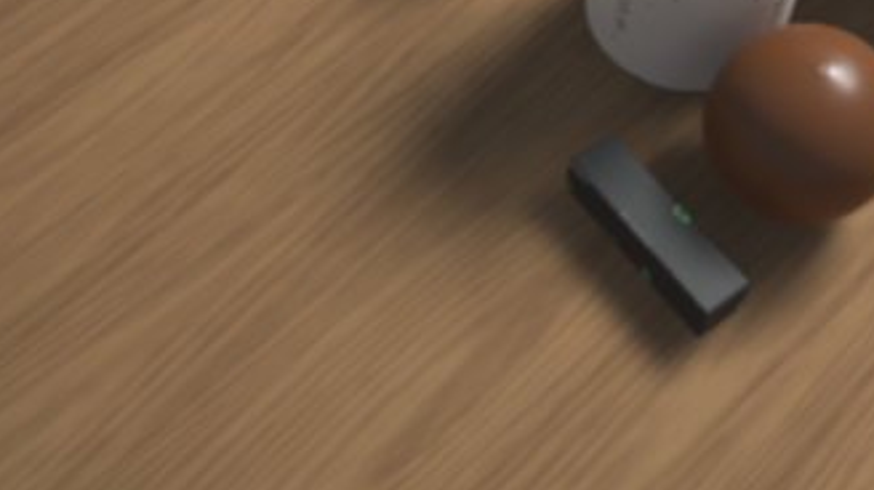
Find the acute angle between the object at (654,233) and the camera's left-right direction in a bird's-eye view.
~54°
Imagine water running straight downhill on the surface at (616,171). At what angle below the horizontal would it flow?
~0°
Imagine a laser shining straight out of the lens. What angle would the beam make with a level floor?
~64°
